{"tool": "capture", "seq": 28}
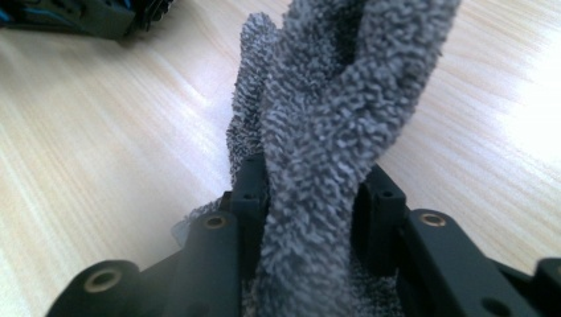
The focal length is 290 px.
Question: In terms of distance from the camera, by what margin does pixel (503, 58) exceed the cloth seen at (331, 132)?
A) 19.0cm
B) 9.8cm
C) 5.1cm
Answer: B)

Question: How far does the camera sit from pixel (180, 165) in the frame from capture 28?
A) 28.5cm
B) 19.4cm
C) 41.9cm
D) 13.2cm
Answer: D)

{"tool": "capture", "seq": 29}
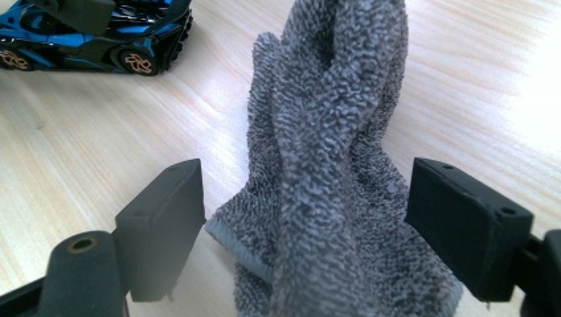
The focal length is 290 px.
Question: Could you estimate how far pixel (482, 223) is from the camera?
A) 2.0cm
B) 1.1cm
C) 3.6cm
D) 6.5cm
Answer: D)

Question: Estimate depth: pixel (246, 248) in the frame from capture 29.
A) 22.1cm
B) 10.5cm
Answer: B)

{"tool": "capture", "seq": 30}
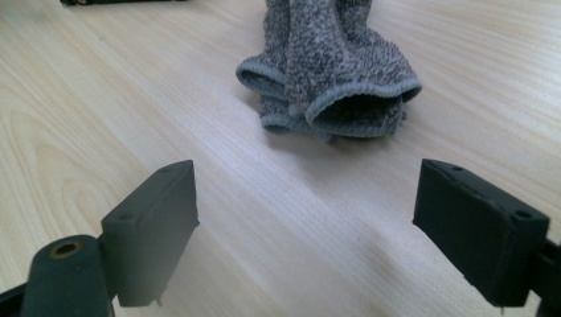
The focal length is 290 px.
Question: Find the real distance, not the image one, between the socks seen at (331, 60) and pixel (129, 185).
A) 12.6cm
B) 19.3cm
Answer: A)

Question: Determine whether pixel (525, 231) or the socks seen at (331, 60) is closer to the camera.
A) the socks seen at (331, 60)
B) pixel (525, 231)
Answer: B)

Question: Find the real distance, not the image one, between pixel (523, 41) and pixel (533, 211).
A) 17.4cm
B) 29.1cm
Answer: A)

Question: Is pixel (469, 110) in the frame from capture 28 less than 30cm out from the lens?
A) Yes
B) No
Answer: A)

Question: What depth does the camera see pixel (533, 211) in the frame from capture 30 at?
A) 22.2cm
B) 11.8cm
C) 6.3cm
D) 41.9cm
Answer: C)

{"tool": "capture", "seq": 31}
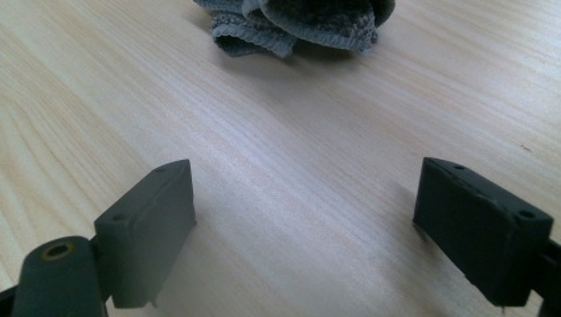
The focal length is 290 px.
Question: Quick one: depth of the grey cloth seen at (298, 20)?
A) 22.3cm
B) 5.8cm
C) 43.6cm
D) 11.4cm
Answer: D)

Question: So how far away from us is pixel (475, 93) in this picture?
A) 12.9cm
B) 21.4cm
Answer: A)

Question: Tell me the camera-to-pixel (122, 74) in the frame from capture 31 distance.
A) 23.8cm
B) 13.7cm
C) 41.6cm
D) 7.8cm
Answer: B)

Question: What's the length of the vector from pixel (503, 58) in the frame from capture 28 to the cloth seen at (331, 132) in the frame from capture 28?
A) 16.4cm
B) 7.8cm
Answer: A)

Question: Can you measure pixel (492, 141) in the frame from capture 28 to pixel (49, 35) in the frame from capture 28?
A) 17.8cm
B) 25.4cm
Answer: B)

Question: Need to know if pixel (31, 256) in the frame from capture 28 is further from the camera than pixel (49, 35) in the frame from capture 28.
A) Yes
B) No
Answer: B)

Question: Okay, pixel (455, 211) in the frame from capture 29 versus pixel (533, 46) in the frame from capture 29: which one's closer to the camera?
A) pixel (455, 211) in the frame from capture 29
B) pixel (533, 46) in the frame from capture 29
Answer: A)

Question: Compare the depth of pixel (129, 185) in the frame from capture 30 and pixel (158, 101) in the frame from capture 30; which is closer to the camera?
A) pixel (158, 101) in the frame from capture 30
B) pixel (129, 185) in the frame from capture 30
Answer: B)

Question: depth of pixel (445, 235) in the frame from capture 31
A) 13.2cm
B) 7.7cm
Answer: B)

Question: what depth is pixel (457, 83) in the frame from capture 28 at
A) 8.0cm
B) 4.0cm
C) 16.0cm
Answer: C)

